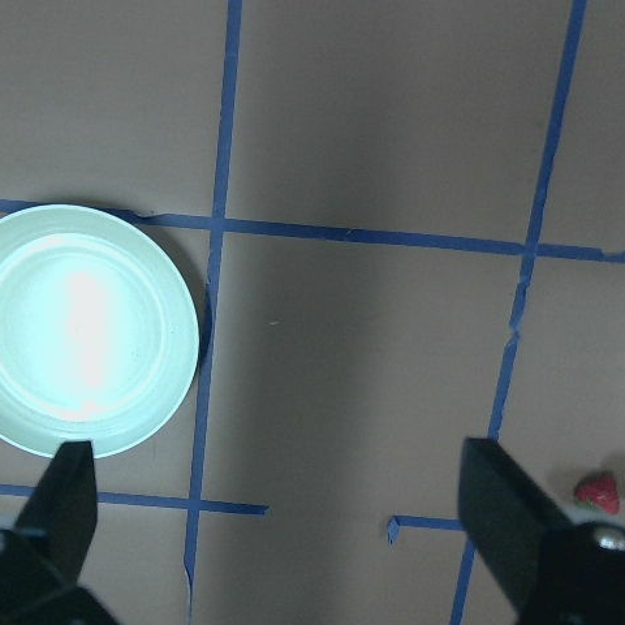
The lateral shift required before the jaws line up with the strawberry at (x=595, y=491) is 0.28m to the right.
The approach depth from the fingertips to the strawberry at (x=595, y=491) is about 0.31m.
